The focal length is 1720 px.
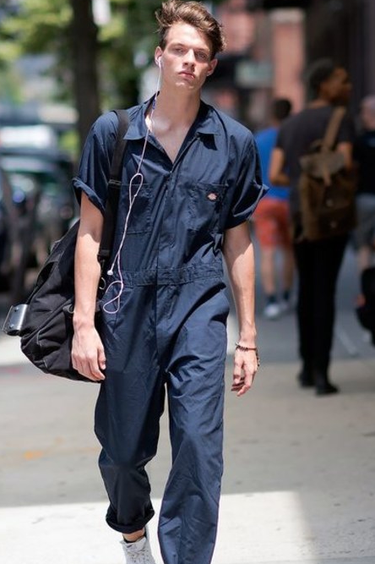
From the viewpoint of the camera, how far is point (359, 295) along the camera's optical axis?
15589 mm

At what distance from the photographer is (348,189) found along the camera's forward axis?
9.99 meters

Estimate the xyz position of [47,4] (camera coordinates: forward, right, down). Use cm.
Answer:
(3601, -292, -579)

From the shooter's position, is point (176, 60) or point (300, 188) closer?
point (176, 60)

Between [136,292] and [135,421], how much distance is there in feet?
1.29

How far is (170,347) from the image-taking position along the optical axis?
17.0ft

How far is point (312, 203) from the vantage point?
9838 millimetres

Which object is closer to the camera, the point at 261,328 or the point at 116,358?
the point at 116,358

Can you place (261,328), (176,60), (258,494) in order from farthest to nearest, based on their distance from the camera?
(261,328) → (258,494) → (176,60)

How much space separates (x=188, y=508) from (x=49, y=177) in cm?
2083

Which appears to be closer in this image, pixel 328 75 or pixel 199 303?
pixel 199 303

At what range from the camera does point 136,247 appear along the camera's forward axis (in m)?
5.19

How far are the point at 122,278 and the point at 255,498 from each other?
90.3 inches

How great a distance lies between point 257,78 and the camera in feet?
126

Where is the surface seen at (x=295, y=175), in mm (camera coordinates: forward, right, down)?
(10478, 654, -646)

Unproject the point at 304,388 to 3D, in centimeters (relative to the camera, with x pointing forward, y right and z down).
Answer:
(1044, 71, 64)

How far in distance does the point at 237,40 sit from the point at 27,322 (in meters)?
61.5

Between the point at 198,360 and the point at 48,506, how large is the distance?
2.34m

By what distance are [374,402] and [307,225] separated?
3.53 ft

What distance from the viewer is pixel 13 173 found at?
82.3 feet

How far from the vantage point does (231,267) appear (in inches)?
211

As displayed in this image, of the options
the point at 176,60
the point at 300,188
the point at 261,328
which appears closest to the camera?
the point at 176,60

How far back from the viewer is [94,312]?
516cm
